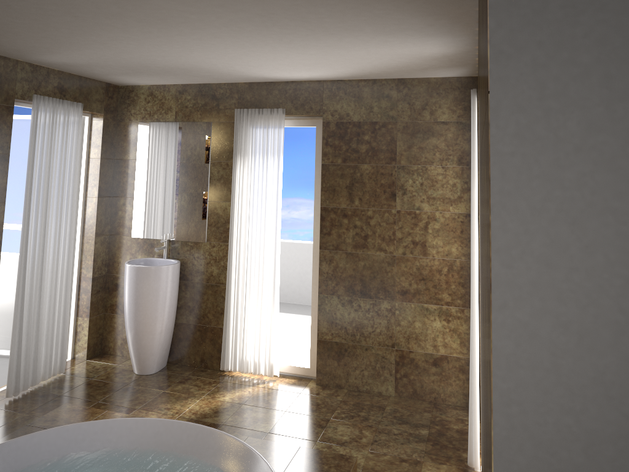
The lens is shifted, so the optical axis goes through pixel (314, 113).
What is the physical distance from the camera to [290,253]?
7.15 metres

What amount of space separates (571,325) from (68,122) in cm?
463

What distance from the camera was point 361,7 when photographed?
2.55 meters

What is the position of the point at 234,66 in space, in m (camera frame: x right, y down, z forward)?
(-0.62, -0.36, 4.08)

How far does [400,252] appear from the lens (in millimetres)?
4218

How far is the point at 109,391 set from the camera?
4.06m

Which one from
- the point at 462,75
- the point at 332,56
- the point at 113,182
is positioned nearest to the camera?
the point at 332,56

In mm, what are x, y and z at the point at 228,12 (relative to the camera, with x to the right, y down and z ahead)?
(-433, -511, 2684)

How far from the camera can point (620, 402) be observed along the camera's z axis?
431mm

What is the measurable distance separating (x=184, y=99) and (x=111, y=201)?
1.21 m

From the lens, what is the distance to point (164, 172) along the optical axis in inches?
193

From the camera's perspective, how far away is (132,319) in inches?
172

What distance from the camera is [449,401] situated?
157 inches

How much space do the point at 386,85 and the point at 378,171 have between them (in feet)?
2.32

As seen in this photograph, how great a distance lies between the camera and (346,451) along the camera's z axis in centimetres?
328

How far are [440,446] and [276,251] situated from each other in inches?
72.4

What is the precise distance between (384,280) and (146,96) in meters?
2.76

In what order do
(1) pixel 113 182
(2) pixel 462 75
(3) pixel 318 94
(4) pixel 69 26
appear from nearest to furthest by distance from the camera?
1. (4) pixel 69 26
2. (2) pixel 462 75
3. (3) pixel 318 94
4. (1) pixel 113 182

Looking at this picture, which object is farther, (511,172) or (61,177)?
(61,177)

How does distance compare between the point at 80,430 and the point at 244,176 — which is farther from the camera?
the point at 244,176

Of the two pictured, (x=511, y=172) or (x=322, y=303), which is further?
(x=322, y=303)

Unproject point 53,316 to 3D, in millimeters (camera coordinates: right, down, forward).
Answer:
(-2105, 1638, 4285)

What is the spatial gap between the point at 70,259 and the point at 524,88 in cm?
478
